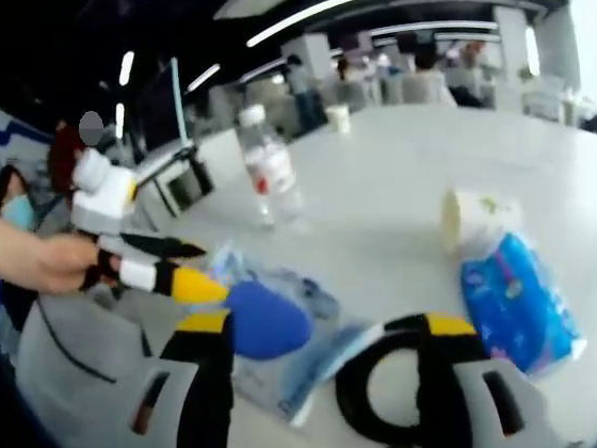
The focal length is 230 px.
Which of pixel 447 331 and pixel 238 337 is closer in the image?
pixel 447 331

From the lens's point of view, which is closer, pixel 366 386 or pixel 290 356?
pixel 366 386

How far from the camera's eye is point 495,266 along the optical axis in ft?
0.498

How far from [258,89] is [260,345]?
13.843 feet

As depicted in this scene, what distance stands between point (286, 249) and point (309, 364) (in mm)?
168

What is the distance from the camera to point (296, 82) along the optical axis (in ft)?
9.702

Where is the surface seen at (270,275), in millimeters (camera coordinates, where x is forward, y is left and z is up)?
(256, 33, -59)

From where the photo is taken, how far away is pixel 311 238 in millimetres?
302

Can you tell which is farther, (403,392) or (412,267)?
(412,267)

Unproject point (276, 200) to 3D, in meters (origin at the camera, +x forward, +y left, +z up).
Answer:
(0.303, 0.029, 0.032)

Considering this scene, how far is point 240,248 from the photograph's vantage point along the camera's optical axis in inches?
13.09

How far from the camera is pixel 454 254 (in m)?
0.196

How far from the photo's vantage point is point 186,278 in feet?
0.531

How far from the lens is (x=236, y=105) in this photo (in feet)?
12.895

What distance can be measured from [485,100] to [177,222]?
3.101 metres

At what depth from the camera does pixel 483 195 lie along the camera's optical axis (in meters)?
0.174

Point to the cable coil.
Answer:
(381, 380)

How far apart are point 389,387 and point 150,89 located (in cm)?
86.1

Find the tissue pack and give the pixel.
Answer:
(514,302)

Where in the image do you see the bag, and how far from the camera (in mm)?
(295, 371), 149 mm
